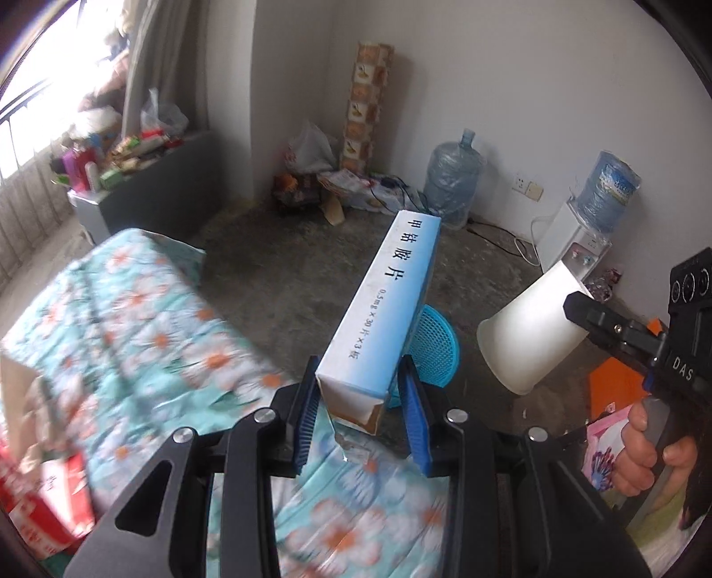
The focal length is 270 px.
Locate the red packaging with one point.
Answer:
(49,502)

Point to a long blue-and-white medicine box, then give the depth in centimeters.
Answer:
(385, 306), 11.3 centimeters

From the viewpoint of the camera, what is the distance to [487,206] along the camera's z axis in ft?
4.454

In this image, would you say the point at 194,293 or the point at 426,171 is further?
the point at 426,171

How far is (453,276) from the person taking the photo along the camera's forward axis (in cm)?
106.1

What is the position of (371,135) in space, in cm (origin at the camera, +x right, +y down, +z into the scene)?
(7.2, -79.2, 115.4)

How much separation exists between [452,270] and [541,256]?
685 mm

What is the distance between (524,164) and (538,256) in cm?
53.1

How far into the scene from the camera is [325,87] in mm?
1159

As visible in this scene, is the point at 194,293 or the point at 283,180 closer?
the point at 194,293

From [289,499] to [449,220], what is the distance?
133.3 centimetres

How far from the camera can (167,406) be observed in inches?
7.05

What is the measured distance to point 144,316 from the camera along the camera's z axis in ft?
0.742

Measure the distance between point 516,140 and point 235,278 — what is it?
143.9 centimetres

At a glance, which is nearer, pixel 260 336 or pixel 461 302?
pixel 260 336

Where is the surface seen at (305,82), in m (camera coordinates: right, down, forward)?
(-0.245, -1.053, 1.006)

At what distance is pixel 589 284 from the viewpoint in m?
1.129

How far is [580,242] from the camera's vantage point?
0.984 m

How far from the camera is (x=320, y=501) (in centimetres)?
15.9
